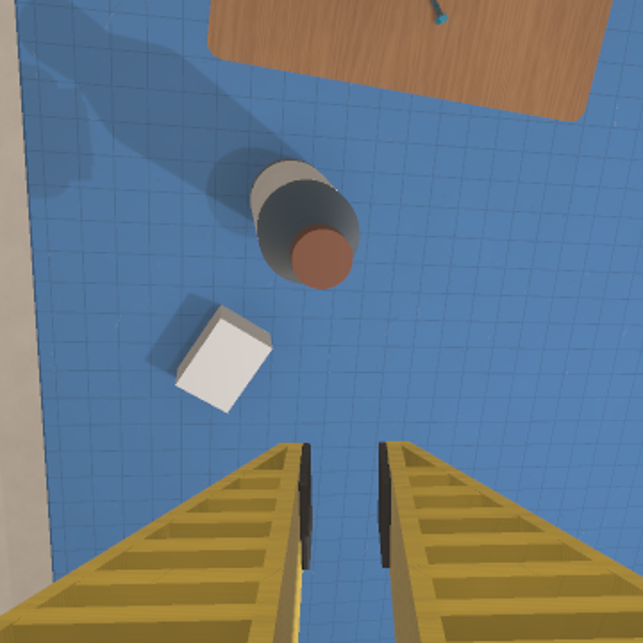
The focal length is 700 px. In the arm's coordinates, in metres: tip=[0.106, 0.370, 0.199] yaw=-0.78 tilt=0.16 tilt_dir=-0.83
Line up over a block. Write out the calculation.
Block: pixel (224, 359)
Going straight down, the gripper lands at: (266, 218)
Gap right in the picture ≈ -0.030 m
Gap up in the picture ≈ -0.121 m
Picture right, in the arm's axes = (cos(yaw), sin(yaw)) = (cos(-0.78), sin(-0.78)) = (0.711, -0.703)
Picture up, in the arm's axes = (-sin(yaw), cos(yaw)) = (0.703, 0.711)
Move = gap right × picture right + gap up × picture up = -0.030 × (0.711, -0.703) + (-0.121) × (0.703, 0.711) = (-0.106, -0.065) m
Target = tip + move = (0.106, 0.370) + (-0.106, -0.065) = (0.000, 0.305) m
Distance to move = √((-0.106)² + (-0.065)²) = 0.124 m
Lined up to begin with (within 0.02 m)? 0.124 ≥ 0.02, so no
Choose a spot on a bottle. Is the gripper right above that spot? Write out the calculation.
Bottle: pixel (304, 217)
Going straight down, the gripper lands at: (266, 218)
Gap right in the picture ≈ 0.019 m
Gap up in the picture ≈ 0.005 m
Picture right, in the arm's axes = (cos(yaw), sin(yaw)) = (cos(-0.78), sin(-0.78)) = (0.711, -0.703)
Picture up, in the arm's axes = (-sin(yaw), cos(yaw)) = (0.703, 0.711)
Move = gap right × picture right + gap up × picture up = 0.019 × (0.711, -0.703) + 0.005 × (0.703, 0.711) = (0.017, -0.010) m
Target = tip + move = (0.106, 0.370) + (0.017, -0.010) = (0.123, 0.360) m
Distance to move = √(0.017² + (-0.010)²) = 0.01972 m
Lined up (within 0.02 m)? 0.01972 < 0.02, so yes
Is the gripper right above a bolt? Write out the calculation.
Bolt: pixel (438, 13)
Going straight down, the gripper lands at: (266, 218)
Gap right in the picture ≈ 0.130 m
Gap up in the picture ≈ 0.113 m
Picture right, in the arm's axes = (cos(yaw), sin(yaw)) = (cos(-0.78), sin(-0.78)) = (0.711, -0.703)
Picture up, in the arm's axes = (-sin(yaw), cos(yaw)) = (0.703, 0.711)
Move = gap right × picture right + gap up × picture up = 0.130 × (0.711, -0.703) + 0.113 × (0.703, 0.711) = (0.172, -0.011) m
Target = tip + move = (0.106, 0.370) + (0.172, -0.011) = (0.278, 0.359) m
Distance to move = √(0.172² + (-0.011)²) = 0.172 m
Lined up (within 0.02 m)? 0.172 ≥ 0.02, so no
